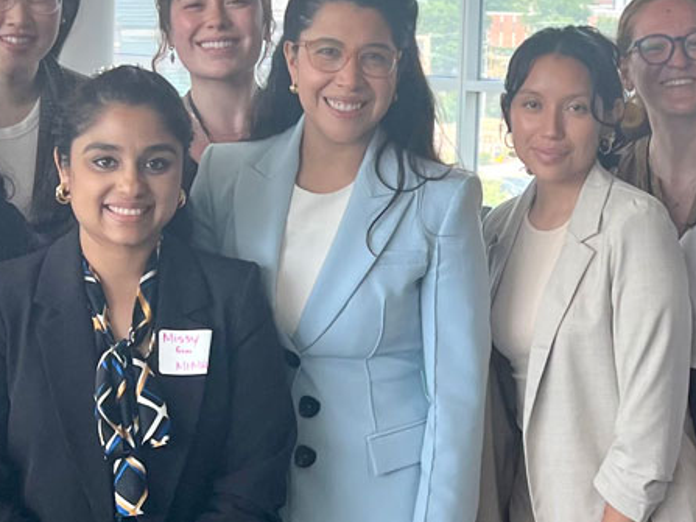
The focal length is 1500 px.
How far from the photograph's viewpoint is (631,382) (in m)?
2.43

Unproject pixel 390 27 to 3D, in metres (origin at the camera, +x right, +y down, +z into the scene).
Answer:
(0.07, -0.38, 2.48)

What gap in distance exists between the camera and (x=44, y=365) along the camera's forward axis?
89.8 inches

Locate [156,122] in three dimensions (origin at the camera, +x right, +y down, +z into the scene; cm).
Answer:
(-29, -21, 234)

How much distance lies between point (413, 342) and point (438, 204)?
226 mm

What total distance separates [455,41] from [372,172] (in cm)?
706

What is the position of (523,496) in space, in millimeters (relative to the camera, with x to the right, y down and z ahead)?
(308, 411, 2603)

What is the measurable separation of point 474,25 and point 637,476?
7.19m

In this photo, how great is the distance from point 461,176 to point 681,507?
0.67 metres

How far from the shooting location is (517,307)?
2.55 meters

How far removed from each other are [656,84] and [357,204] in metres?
0.89

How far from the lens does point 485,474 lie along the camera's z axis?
2.58 m

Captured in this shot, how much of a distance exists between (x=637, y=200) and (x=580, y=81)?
0.73ft

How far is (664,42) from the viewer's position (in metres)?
3.03

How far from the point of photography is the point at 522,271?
101 inches

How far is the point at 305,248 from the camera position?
8.06 feet

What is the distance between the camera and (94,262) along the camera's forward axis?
2366mm

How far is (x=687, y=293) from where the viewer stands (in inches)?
96.7
